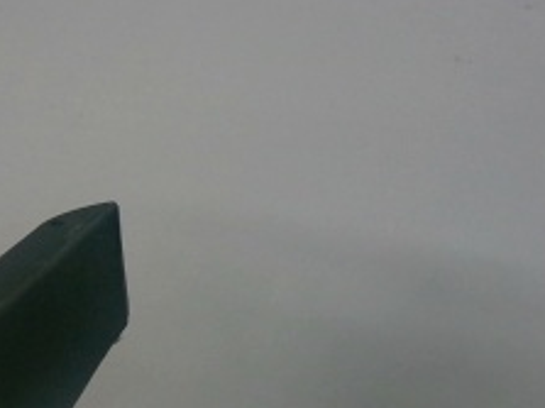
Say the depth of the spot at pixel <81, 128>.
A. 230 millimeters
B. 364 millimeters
A.

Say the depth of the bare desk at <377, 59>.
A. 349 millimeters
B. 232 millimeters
B.

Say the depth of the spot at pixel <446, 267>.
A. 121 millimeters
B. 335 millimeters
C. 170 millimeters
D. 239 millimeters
C.

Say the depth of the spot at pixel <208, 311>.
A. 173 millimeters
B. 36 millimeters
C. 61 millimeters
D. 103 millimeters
A.

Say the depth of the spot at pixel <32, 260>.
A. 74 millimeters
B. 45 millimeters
A.

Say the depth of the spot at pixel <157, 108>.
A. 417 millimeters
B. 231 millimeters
B.

